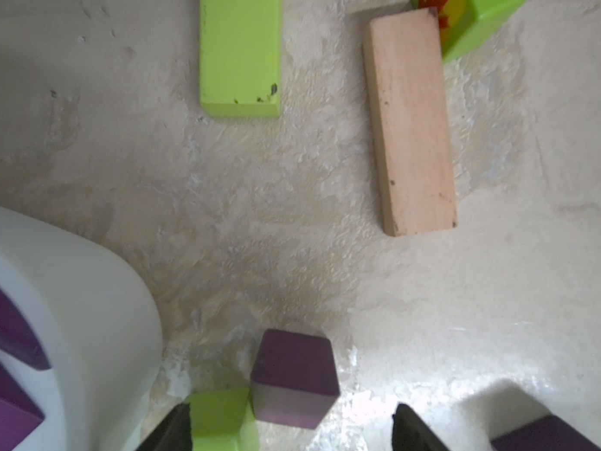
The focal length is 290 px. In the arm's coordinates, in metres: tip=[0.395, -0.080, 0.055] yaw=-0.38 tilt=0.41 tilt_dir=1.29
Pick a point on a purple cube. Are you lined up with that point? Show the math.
Purple cube: at (294, 378)
Where the gripper would land: (294, 411)
Gap right in the image ≈ 0.000 m
Gap up in the image ≈ 0.010 m
Image right, in the arm's axes = (cos(yaw), sin(yaw)) = (cos(-0.38), sin(-0.38)) = (0.929, -0.371)
Image up, in the arm's axes = (-sin(yaw), cos(yaw)) = (0.371, 0.929)
Move = gap right · image right + gap up · image up = 0.000 · (0.929, -0.371) + 0.010 · (0.371, 0.929) = (0.004, 0.009) m
Target = tip + move = (0.395, -0.080) + (0.004, 0.009) = (0.399, -0.071) m
Distance to move = √(0.004² + 0.009²) = 0.010 m
Lined up (within 0.02 m)? 0.010 < 0.02, so yes
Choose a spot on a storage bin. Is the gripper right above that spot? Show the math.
Storage bin: at (107, 287)
Where the gripper would land: (294, 411)
Gap right in the image ≈ -0.061 m
Gap up in the image ≈ 0.039 m
Image right, in the arm's axes = (cos(yaw), sin(yaw)) = (cos(-0.38), sin(-0.38)) = (0.929, -0.371)
Image up, in the arm's axes = (-sin(yaw), cos(yaw)) = (0.371, 0.929)
Move = gap right · image right + gap up · image up = -0.061 · (0.929, -0.371) + 0.039 · (0.371, 0.929) = (-0.042, 0.059) m
Target = tip + move = (0.395, -0.080) + (-0.042, 0.059) = (0.353, -0.021) m
Distance to move = √((-0.042)² + 0.059²) = 0.072 m
Lined up (within 0.02 m)? 0.072 ≥ 0.02, so no
